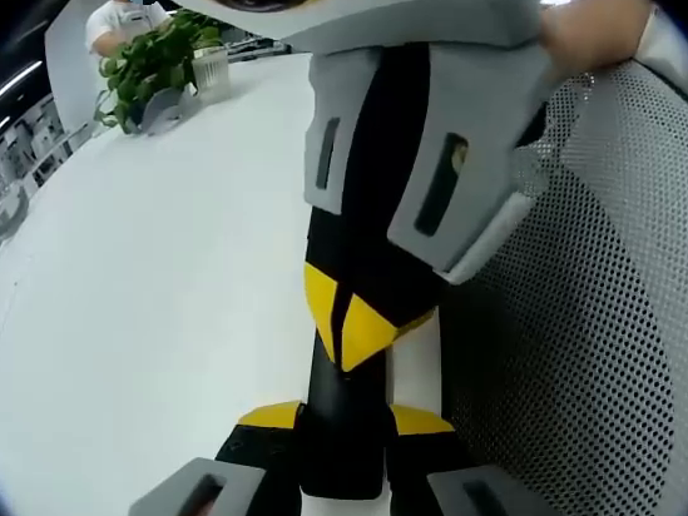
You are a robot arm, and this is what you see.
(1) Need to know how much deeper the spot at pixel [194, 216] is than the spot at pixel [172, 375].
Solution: 9.0 cm.
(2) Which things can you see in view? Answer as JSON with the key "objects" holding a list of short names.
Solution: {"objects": ["white table", "green leafy plant", "grey mesh panel", "black and yellow gripper fingers", "black object", "person in a white top"]}
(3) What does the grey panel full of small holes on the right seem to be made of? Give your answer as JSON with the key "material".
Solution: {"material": "mesh fabric"}
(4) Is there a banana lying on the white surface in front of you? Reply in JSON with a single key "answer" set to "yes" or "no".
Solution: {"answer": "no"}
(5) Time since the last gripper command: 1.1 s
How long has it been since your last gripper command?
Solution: 1.1 seconds
